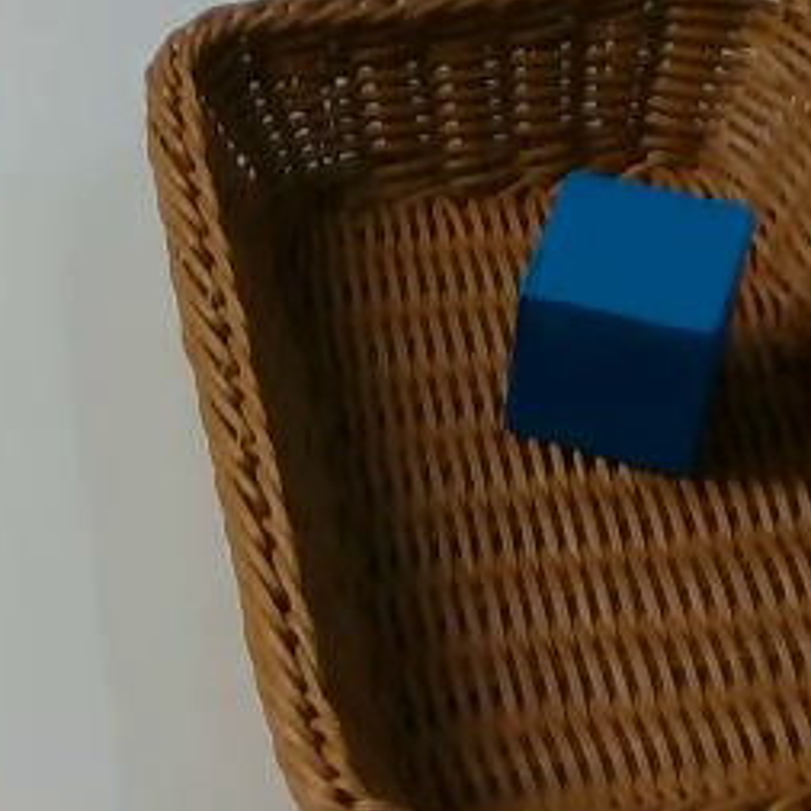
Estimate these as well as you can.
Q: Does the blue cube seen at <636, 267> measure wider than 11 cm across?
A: no
